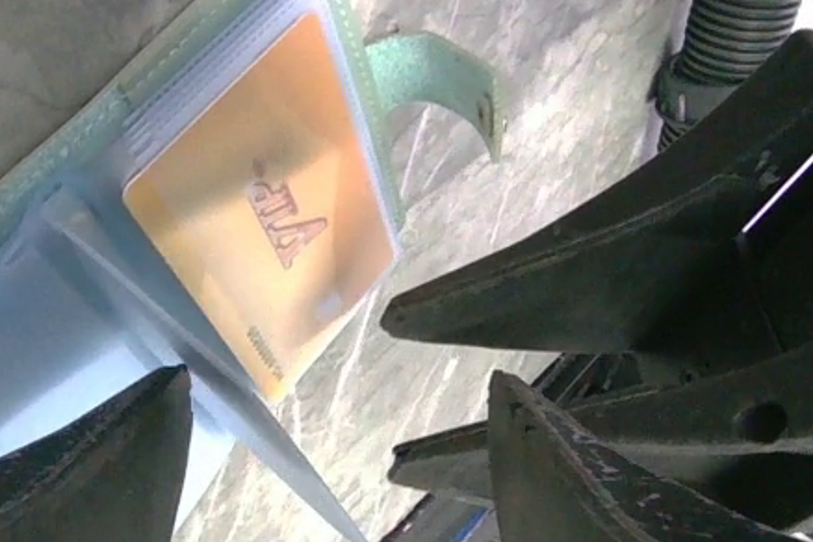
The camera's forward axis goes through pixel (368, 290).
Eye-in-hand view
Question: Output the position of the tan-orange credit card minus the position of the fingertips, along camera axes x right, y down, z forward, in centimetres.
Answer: [-1.8, -3.6, 1.8]

